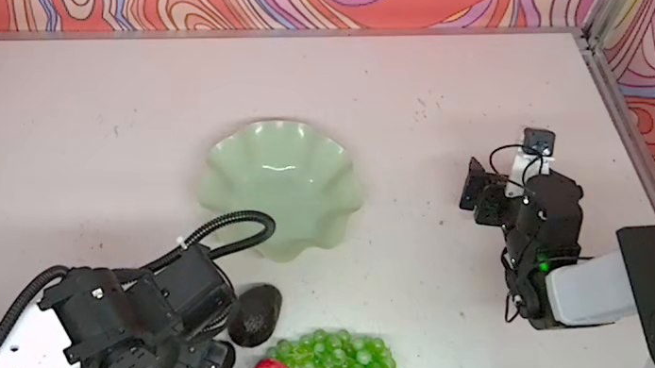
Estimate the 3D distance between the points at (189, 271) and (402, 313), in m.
0.434
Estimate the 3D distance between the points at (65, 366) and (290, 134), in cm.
59.2
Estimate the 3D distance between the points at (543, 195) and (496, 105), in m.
0.400
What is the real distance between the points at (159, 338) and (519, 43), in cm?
95.1
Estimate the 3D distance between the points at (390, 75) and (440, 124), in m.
0.122
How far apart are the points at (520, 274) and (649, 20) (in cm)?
61.0
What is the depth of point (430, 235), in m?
0.991
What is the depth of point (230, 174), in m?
1.019
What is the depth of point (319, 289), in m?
0.928
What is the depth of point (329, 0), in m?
1.235
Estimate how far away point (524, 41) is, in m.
1.276
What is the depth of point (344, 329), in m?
0.880
